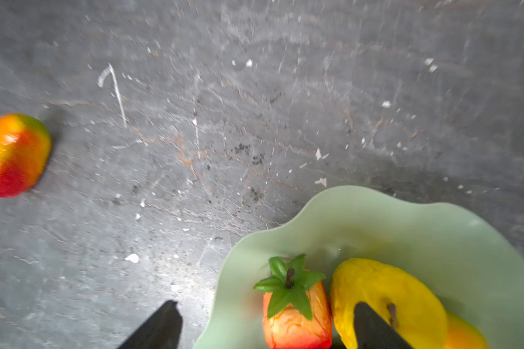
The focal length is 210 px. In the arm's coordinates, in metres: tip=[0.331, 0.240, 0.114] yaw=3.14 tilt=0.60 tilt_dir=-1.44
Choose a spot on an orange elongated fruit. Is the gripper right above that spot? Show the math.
Orange elongated fruit: pixel (462, 348)
Spot straight below the gripper: (281, 279)
Offset right in the image ≈ 0.110 m
Offset up in the image ≈ -0.033 m
Image right, in the arm's axes = (cos(yaw), sin(yaw)) = (cos(3.14), sin(3.14)) = (-1.000, 0.002)
Image up, in the arm's axes = (-sin(yaw), cos(yaw)) = (-0.002, -1.000)
Move = offset right * image right + offset up * image up = 0.110 * (-1.000, 0.002) + (-0.033) * (-0.002, -1.000) = (-0.110, 0.033) m
Goal = tip + move = (0.331, 0.240) + (-0.110, 0.033) = (0.221, 0.273) m
Distance to move = sqrt((-0.110)^2 + 0.033^2) = 0.115 m
Lined up (within 0.02 m)? 0.115 >= 0.02, so no
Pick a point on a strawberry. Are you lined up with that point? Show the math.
Strawberry: pixel (293, 321)
Spot straight below the gripper: (281, 279)
Offset right in the image ≈ 0.009 m
Offset up in the image ≈ -0.022 m
Image right, in the arm's axes = (cos(yaw), sin(yaw)) = (cos(3.14), sin(3.14)) = (-1.000, 0.002)
Image up, in the arm's axes = (-sin(yaw), cos(yaw)) = (-0.002, -1.000)
Move = offset right * image right + offset up * image up = 0.009 * (-1.000, 0.002) + (-0.022) * (-0.002, -1.000) = (-0.009, 0.022) m
Goal = tip + move = (0.331, 0.240) + (-0.009, 0.022) = (0.322, 0.262) m
Distance to move = sqrt((-0.009)^2 + 0.022^2) = 0.024 m
Lined up (within 0.02 m)? 0.024 >= 0.02, so no
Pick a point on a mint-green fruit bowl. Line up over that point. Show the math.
Mint-green fruit bowl: pixel (468, 236)
Spot straight below the gripper: (281, 279)
Offset right in the image ≈ 0.115 m
Offset up in the image ≈ 0.030 m
Image right, in the arm's axes = (cos(yaw), sin(yaw)) = (cos(3.14), sin(3.14)) = (-1.000, 0.002)
Image up, in the arm's axes = (-sin(yaw), cos(yaw)) = (-0.002, -1.000)
Move = offset right * image right + offset up * image up = 0.115 * (-1.000, 0.002) + 0.030 * (-0.002, -1.000) = (-0.115, -0.030) m
Goal = tip + move = (0.331, 0.240) + (-0.115, -0.030) = (0.216, 0.210) m
Distance to move = sqrt((-0.115)^2 + (-0.030)^2) = 0.119 m
Already lined up (within 0.02 m)? 0.119 >= 0.02, so no
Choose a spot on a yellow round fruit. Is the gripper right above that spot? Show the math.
Yellow round fruit: pixel (386, 288)
Spot straight below the gripper: (281, 279)
Offset right in the image ≈ 0.064 m
Offset up in the image ≈ 0.000 m
Image right, in the arm's axes = (cos(yaw), sin(yaw)) = (cos(3.14), sin(3.14)) = (-1.000, 0.002)
Image up, in the arm's axes = (-sin(yaw), cos(yaw)) = (-0.002, -1.000)
Move = offset right * image right + offset up * image up = 0.064 * (-1.000, 0.002) + 0.000 * (-0.002, -1.000) = (-0.064, 0.000) m
Goal = tip + move = (0.331, 0.240) + (-0.064, 0.000) = (0.267, 0.240) m
Distance to move = sqrt((-0.064)^2 + 0.000^2) = 0.064 m
Lined up (within 0.02 m)? 0.064 >= 0.02, so no
